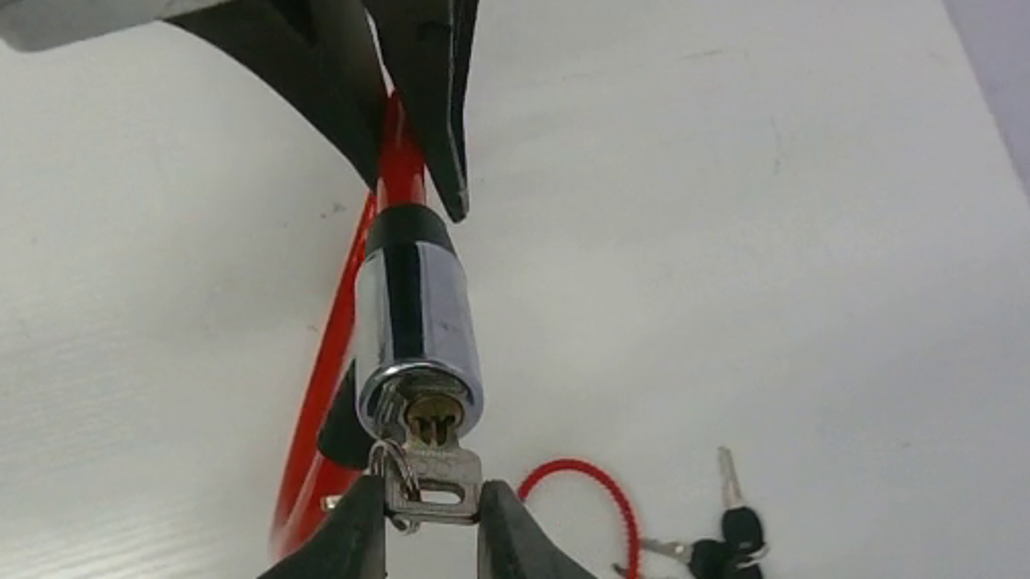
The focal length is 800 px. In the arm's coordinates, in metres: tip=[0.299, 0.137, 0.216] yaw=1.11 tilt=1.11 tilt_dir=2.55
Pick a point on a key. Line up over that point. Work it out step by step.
Key: at (741, 524)
Spot straight below the gripper: (433, 500)
Gap right in the picture: about 0.209 m
Gap up in the picture: about 0.013 m, after correcting for the viewing angle (in raw pixels, the point is below the landing spot)
Picture right, in the arm's axes = (cos(yaw), sin(yaw)) = (cos(1.11), sin(1.11)) = (0.445, 0.896)
Picture up, in the arm's axes = (-sin(yaw), cos(yaw)) = (-0.896, 0.445)
Move = gap right * picture right + gap up * picture up = 0.209 * (0.445, 0.896) + 0.013 * (-0.896, 0.445) = (0.081, 0.193) m
New position = tip + move = (0.299, 0.137) + (0.081, 0.193) = (0.380, 0.330) m
Length of the move = sqrt(0.081^2 + 0.193^2) = 0.209 m
Lined up to begin with (within 0.02 m)? 0.209 >= 0.02, so no
